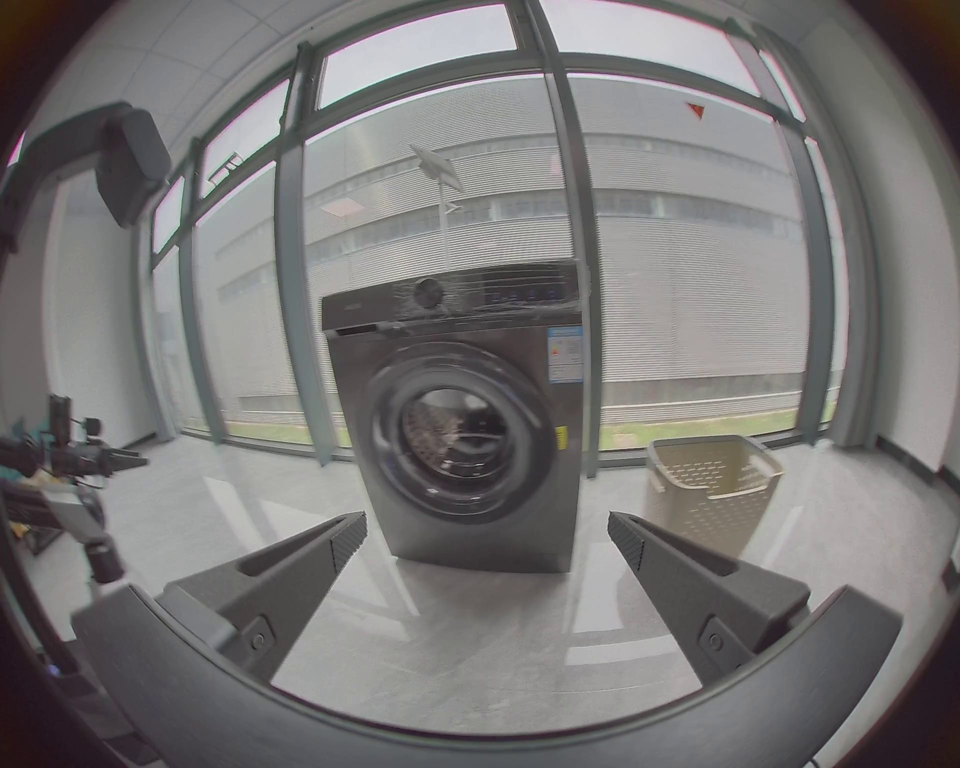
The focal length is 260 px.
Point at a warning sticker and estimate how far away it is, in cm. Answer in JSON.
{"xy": [565, 342], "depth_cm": 48.1}
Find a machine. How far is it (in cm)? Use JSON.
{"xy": [458, 372], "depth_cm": 53.4}
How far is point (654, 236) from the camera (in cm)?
86.4
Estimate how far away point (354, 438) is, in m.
0.631
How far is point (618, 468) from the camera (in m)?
1.141
